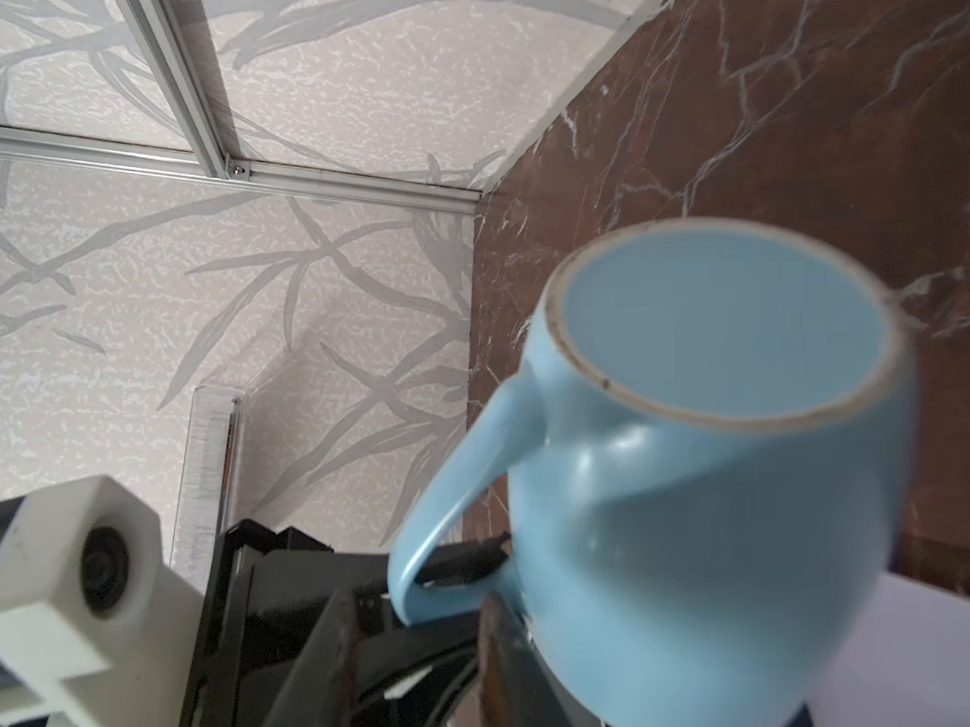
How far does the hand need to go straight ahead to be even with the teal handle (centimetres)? 1.8 centimeters or so.
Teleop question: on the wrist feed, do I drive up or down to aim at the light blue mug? Up, toward the light blue mug.
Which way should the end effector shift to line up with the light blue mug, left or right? The answer is right.
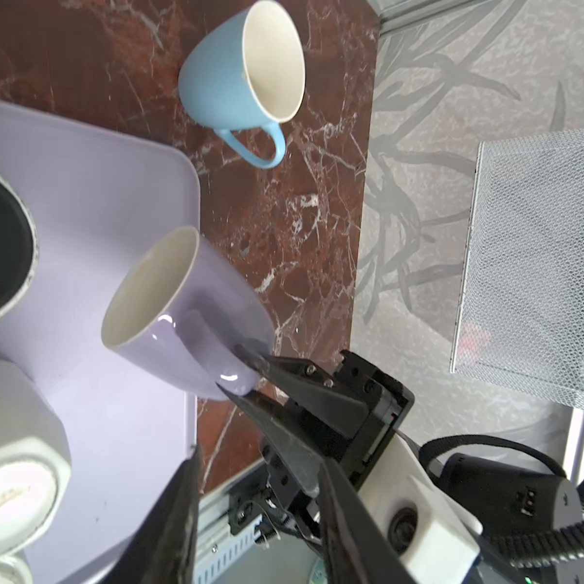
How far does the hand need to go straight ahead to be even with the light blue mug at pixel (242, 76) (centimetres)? 23.8 centimeters or so.
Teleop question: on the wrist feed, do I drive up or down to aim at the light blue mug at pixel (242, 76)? Up, toward the light blue mug at pixel (242, 76).
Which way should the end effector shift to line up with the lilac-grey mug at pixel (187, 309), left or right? The answer is left.
